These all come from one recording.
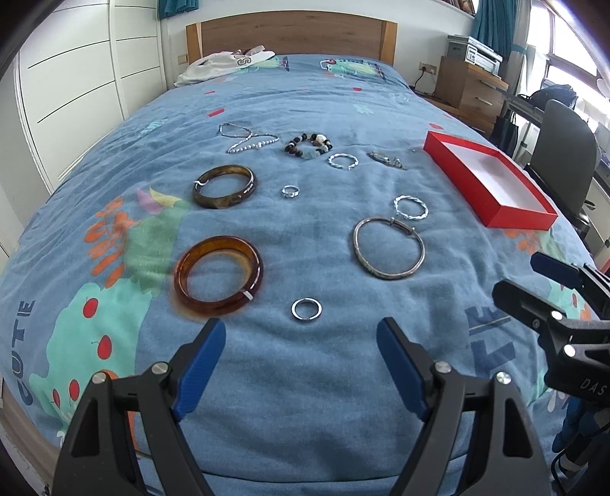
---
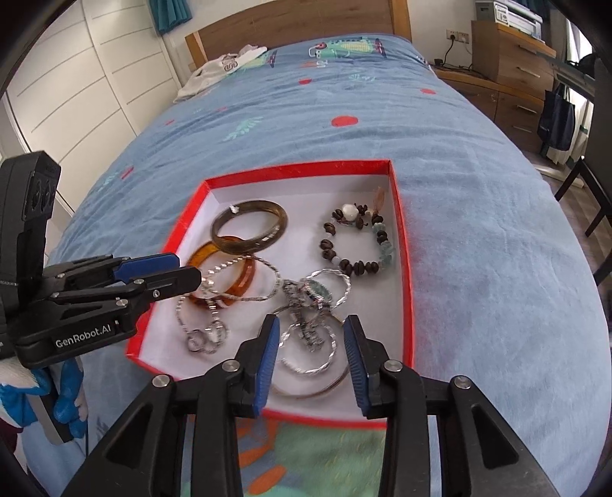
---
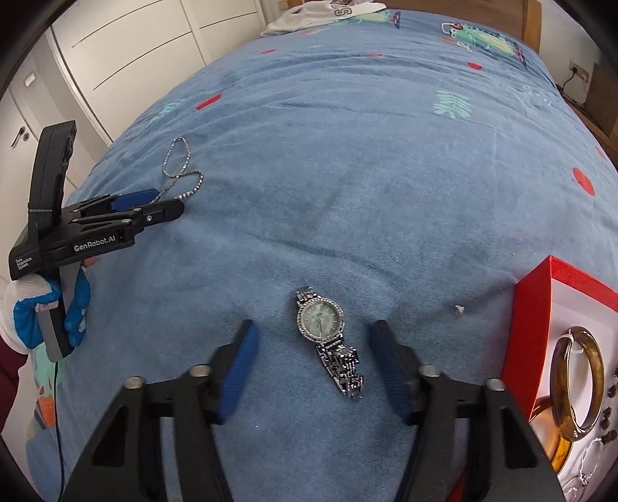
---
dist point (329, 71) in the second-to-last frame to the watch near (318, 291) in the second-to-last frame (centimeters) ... 80.6
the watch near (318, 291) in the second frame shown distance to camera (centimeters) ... 16.3
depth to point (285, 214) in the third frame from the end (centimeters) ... 22.6
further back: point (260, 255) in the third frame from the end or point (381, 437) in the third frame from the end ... point (260, 255) in the third frame from the end
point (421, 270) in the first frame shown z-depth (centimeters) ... 18.9
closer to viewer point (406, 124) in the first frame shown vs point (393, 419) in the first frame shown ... point (393, 419) in the first frame shown
